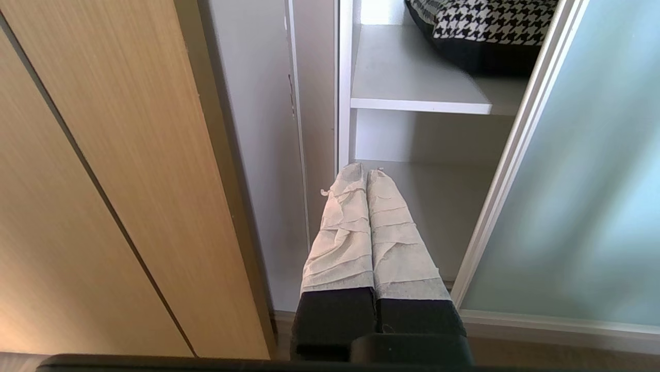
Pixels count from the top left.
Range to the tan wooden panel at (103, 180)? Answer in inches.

The tan wooden panel at (103, 180) sits about 18.2in away.

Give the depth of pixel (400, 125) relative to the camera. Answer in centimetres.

It's 101.8cm away.

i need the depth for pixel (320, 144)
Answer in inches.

About 19.4in.

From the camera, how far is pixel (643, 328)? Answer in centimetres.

Approximately 73.5cm.

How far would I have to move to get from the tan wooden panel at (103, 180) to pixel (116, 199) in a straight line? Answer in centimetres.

My estimate is 3.3cm.

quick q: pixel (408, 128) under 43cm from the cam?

No.

